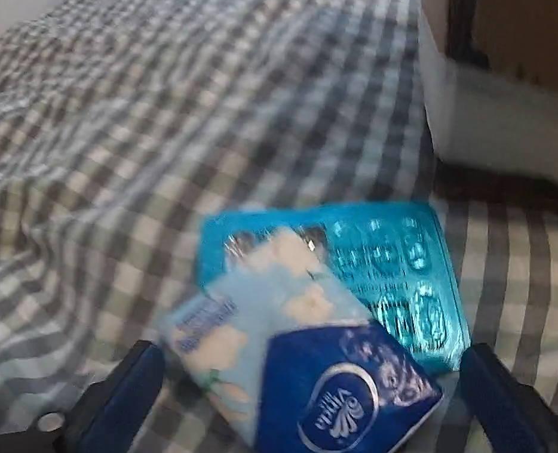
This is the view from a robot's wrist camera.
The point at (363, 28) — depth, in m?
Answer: Maybe 0.243m.
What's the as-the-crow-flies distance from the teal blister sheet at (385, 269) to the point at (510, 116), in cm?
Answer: Around 7.3cm.
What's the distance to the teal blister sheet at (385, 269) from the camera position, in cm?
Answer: Roughly 12.9cm.
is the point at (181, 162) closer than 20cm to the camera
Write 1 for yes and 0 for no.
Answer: 1
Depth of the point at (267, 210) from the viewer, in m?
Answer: It's about 0.147m away.
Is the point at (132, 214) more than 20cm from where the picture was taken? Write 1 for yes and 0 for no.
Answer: 0
